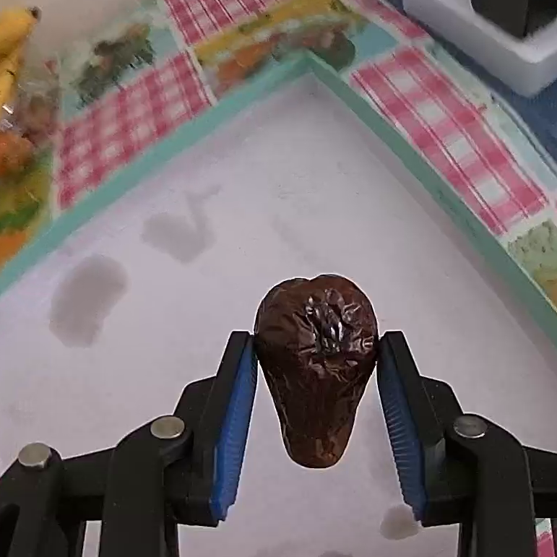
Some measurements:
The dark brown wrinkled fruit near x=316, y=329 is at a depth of 103 millimetres.
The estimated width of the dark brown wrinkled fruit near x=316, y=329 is 27 millimetres.
